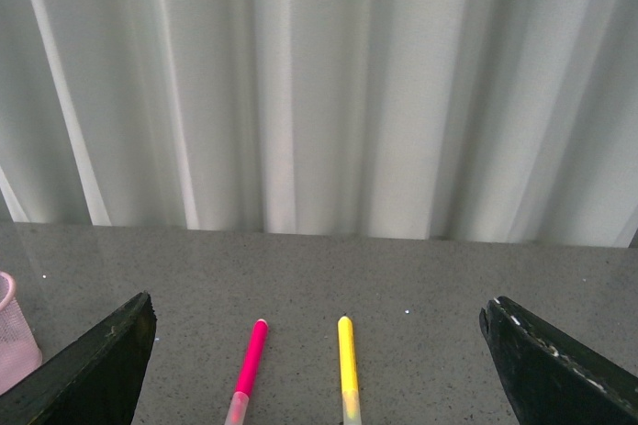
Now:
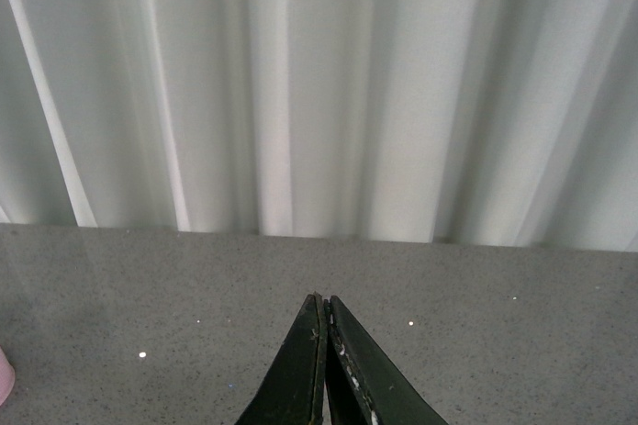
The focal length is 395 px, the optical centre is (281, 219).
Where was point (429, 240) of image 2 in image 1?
[425, 236]
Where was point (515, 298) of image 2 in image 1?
[506, 289]
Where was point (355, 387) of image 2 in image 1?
on the gripper
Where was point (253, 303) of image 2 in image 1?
[259, 293]
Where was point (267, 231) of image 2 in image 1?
[272, 229]
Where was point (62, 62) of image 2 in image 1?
[82, 71]
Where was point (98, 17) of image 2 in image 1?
[116, 29]
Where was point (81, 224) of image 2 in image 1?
[95, 223]
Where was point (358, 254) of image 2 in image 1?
[358, 250]
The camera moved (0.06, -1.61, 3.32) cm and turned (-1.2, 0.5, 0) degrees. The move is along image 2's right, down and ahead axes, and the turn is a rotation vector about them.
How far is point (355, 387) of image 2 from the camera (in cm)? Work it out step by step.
In image 1: it moves with the camera, so can't triangulate
Estimated depth ≈ 6.9 cm
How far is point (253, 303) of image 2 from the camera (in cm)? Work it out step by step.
In image 1: (259, 293)
Lens distortion: small
With the camera's turn undone = (259, 293) rotated by (1.2, -0.5, 0) degrees = (256, 285)
Shift in y = 285 - 303 = -18 px
Pixels from centre = 285 - 219 = 66 px
Depth = (focal length · move down - pixels from centre · move ahead) / shift = (395 · (-1.61) - 66 · 3.32) / (-18) = (-635.95 - 219.12) / (-18) = -855.07 / (-18) = 47.5 cm
